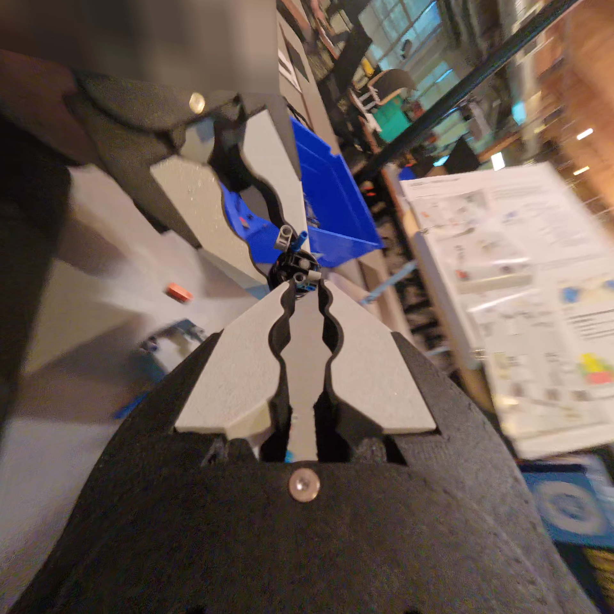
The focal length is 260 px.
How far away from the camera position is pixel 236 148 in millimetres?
137

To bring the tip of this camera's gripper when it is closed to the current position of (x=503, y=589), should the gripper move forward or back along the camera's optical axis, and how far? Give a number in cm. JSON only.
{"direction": "back", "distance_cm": 11.4}

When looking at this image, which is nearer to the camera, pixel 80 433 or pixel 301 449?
pixel 80 433

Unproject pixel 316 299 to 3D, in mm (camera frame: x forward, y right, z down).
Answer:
(428, 16, -13)

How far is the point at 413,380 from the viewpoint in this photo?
0.076m

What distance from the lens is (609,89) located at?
11.825ft

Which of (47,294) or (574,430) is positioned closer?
(47,294)

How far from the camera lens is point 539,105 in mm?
4964

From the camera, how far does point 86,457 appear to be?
0.534 ft

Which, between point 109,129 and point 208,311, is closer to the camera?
point 109,129

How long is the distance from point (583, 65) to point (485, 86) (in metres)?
1.588

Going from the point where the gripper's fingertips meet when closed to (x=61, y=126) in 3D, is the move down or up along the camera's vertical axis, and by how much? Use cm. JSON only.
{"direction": "up", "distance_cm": 7.3}

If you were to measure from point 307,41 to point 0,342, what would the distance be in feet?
14.377

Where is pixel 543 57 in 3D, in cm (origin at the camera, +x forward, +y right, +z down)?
(425.8, 390.9, -413.1)

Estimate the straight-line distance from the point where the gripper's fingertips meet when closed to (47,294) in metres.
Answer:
0.186

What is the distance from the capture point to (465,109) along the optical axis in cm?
183.0

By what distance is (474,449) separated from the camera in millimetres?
59

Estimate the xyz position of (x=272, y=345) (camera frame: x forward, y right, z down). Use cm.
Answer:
(8.8, -1.2, 1.3)

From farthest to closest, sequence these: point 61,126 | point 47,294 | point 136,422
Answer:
point 47,294
point 61,126
point 136,422

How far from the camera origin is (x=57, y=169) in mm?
207

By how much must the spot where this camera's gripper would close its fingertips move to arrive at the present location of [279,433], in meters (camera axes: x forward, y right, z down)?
(0.112, -0.029, 0.145)

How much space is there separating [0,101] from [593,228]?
678 millimetres

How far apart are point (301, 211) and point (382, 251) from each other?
104.73 inches

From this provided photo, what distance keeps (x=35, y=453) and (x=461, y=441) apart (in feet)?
0.717

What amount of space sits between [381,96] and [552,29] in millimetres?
3931

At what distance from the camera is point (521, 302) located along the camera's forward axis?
1.152 feet

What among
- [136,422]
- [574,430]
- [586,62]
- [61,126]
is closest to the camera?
[136,422]
